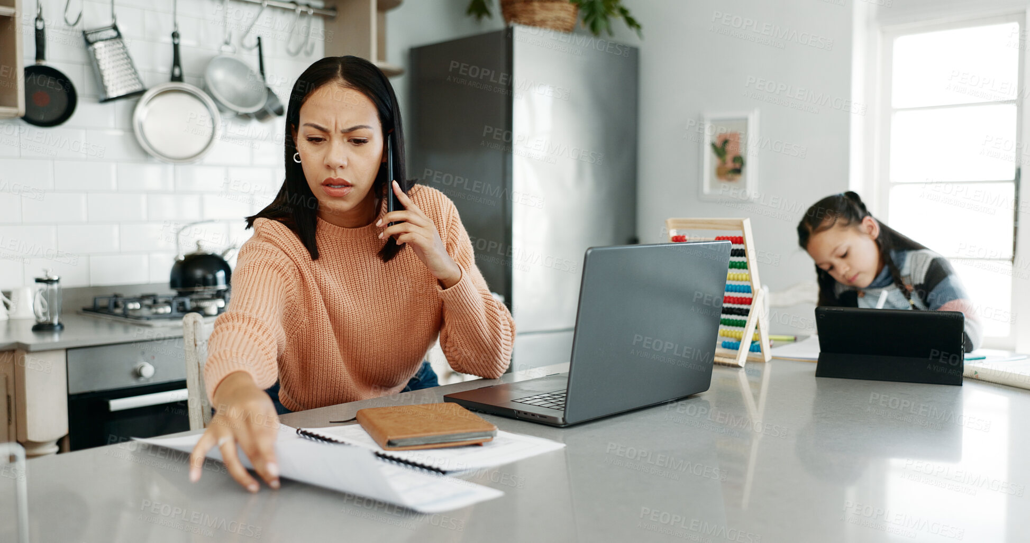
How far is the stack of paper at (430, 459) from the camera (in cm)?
102.0
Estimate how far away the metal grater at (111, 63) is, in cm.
267.8
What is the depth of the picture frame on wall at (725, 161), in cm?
346.7
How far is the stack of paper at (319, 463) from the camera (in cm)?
83.8
